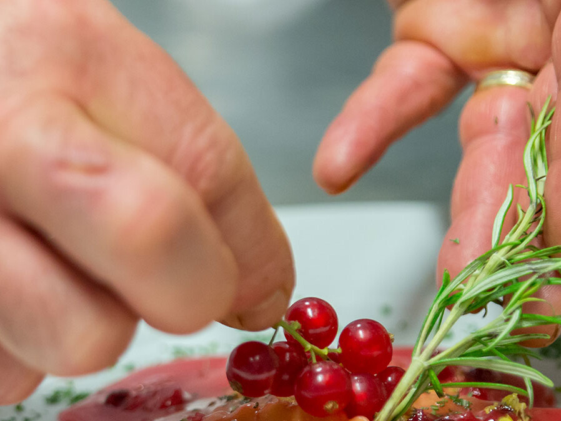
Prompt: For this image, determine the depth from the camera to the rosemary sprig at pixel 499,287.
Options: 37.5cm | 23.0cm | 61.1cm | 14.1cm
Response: 37.5cm

